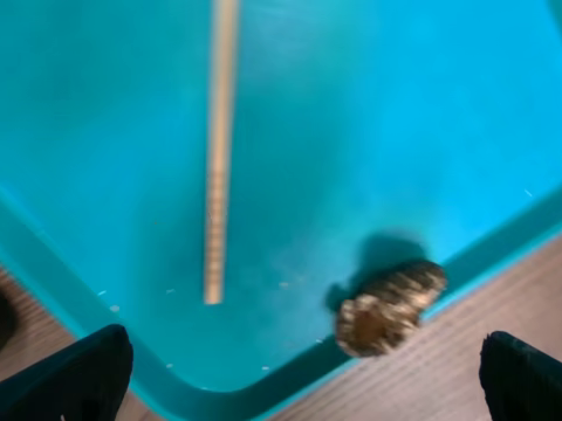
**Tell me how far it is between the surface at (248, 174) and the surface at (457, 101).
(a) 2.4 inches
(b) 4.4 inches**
(b)

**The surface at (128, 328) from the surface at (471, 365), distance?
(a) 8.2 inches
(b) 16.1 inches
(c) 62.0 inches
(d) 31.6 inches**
(a)

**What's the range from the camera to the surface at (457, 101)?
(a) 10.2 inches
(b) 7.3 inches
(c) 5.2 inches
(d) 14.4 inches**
(b)

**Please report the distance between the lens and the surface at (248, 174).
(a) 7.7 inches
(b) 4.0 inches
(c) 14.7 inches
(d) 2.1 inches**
(a)

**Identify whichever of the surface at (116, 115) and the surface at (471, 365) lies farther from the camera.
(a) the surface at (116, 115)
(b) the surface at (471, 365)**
(b)

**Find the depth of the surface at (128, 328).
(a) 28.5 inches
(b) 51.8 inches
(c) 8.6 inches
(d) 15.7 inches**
(c)

